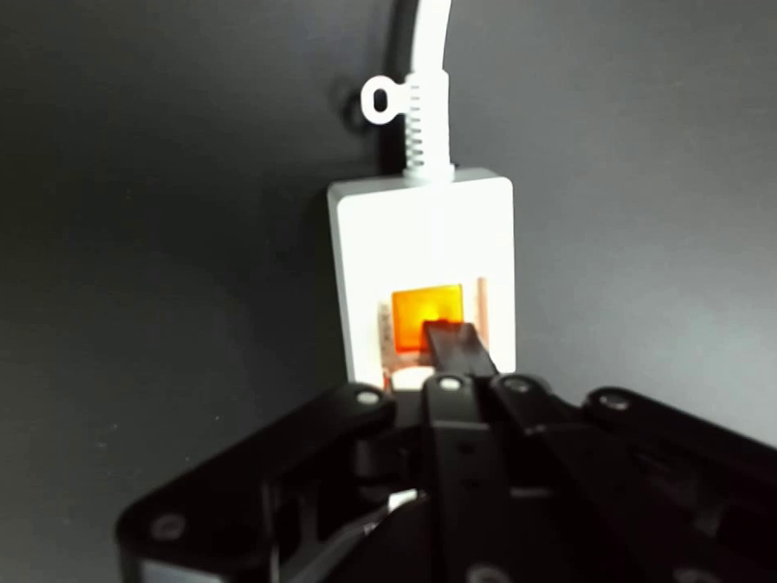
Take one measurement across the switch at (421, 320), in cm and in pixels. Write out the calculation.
Real size ≈ 2.0 cm
Edges: (393, 323), (463, 316)
Size in pixels = sqrt((463 - 393)^2 + (323 - 316)^2) = 70 px
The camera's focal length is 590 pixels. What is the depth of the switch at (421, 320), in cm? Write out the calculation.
Depth = focal length * real size / size in pixels = 590 * 2.0 / 70 = 16.9 cm
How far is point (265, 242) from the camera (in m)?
0.20
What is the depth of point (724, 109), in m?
0.20
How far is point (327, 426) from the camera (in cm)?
11.0
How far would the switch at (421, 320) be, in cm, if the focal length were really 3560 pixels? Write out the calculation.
Depth = focal length * real size / size in pixels = 3560 * 2.0 / 70 = 101.7 cm
